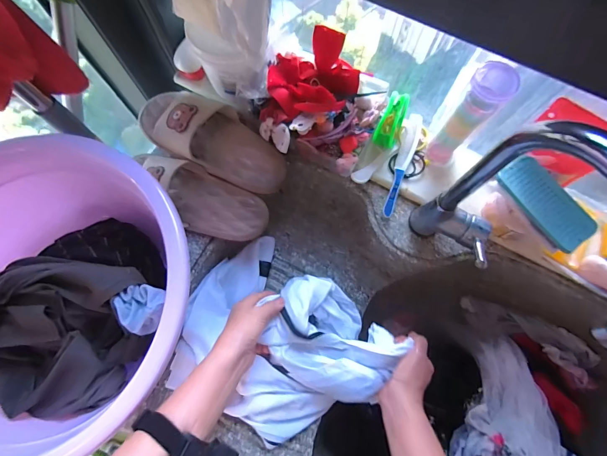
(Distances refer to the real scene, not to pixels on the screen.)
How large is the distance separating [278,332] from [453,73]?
484 mm

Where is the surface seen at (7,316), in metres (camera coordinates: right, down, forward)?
(-0.367, 0.110, 0.410)

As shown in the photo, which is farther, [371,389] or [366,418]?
[366,418]

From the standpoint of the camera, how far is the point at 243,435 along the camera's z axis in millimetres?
497

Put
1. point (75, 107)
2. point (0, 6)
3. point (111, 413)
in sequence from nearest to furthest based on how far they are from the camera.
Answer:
1. point (0, 6)
2. point (111, 413)
3. point (75, 107)

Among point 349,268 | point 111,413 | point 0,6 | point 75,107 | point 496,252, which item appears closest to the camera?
point 0,6

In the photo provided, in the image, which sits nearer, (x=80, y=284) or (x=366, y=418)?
(x=80, y=284)

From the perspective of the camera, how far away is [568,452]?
56.2 cm

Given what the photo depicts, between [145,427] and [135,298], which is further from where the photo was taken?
[135,298]

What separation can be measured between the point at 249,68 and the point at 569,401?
0.773 m

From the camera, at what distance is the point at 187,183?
564 mm

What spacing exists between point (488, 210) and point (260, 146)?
0.382m

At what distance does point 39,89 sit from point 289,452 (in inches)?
23.28

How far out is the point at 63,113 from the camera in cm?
44.2

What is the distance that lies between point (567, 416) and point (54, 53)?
93.4 cm

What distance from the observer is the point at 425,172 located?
570 mm

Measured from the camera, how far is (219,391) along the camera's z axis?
0.381 metres

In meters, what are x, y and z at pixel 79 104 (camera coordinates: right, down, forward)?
(-0.335, -0.184, 0.494)

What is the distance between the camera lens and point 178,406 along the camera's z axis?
0.353 m

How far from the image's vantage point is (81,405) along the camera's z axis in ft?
1.330

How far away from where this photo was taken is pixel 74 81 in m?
0.432

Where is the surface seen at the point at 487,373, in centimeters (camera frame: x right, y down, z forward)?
(34.5, 27.2, 62.1)
